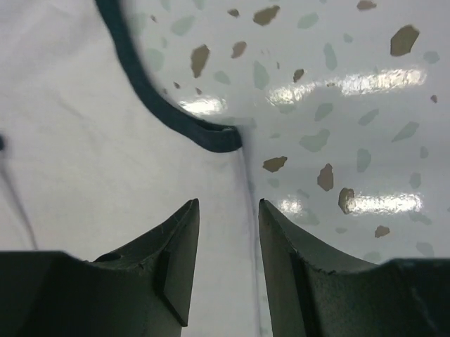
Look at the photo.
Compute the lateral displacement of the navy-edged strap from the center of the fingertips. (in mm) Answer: 12 mm left
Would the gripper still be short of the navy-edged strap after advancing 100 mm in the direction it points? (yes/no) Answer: No
